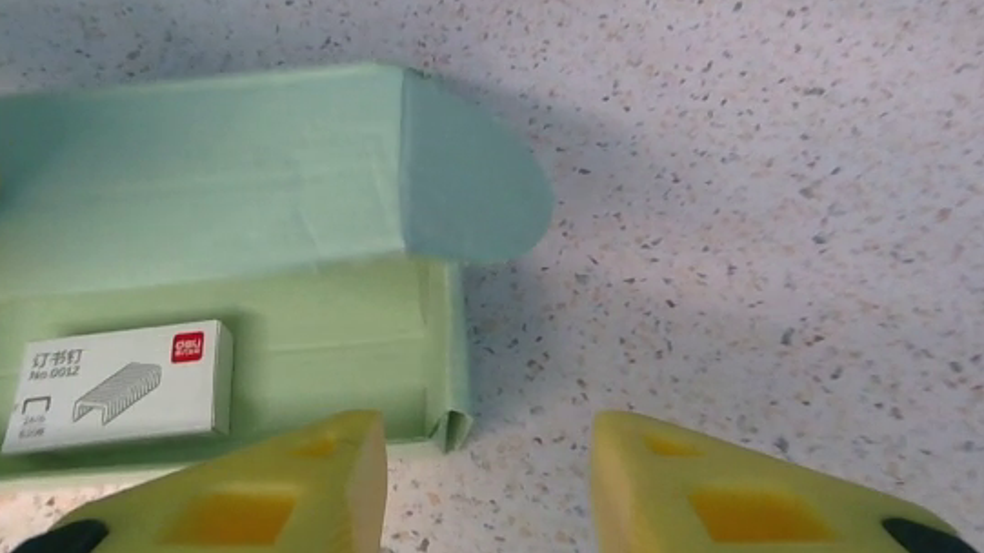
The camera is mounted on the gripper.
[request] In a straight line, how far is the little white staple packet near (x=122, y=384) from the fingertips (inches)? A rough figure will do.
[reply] Around 6 inches.
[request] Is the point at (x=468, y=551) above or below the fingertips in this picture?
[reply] The point at (x=468, y=551) appears below the fingertips in the picture.
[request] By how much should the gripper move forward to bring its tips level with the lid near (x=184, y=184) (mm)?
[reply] Around 23 millimeters.
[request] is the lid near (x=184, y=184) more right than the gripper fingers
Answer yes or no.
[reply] No.
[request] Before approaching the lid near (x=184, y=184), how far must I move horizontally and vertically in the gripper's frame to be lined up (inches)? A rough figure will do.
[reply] 2 inches to the left, 1 inch up.
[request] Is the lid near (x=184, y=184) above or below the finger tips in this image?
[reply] The lid near (x=184, y=184) appears above the finger tips in the image.
